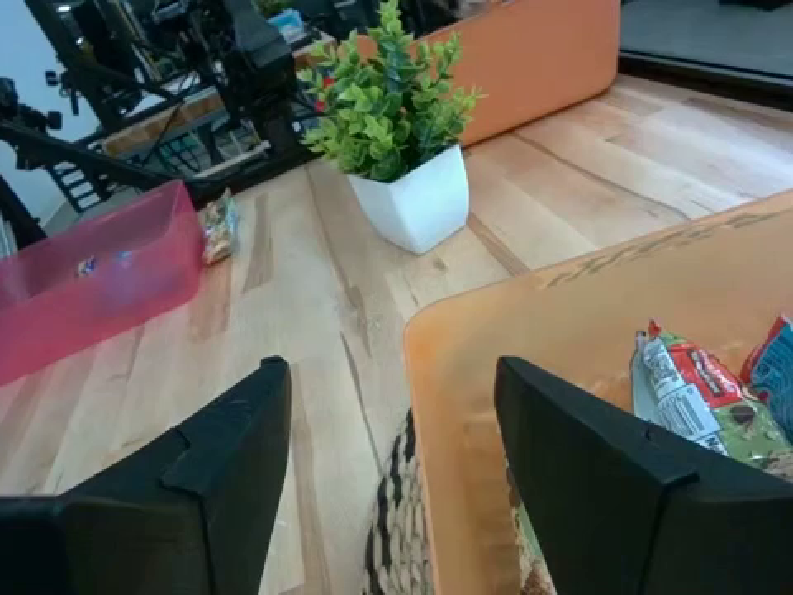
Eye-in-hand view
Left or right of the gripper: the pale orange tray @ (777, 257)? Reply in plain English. Horizontally, the pale orange tray is offset from the gripper to the right.
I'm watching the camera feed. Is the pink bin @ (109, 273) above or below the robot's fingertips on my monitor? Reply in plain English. In the picture, the pink bin @ (109, 273) is above the robot's fingertips.
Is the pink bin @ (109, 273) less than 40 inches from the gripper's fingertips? yes
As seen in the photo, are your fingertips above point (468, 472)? Yes.
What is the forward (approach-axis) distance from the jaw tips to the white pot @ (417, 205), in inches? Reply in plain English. Along the gripper's pointing direction, the white pot lies ahead of the fingertips by 11.3 inches.
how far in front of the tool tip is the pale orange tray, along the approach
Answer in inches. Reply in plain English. The approach depth from the fingertips to the pale orange tray is about 4.3 inches.
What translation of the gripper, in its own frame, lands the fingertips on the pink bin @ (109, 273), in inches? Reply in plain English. The hand-frame displacement from the fingertips to the pink bin @ (109, 273) is 8.9 inches left, 3.7 inches down and 13.8 inches forward.
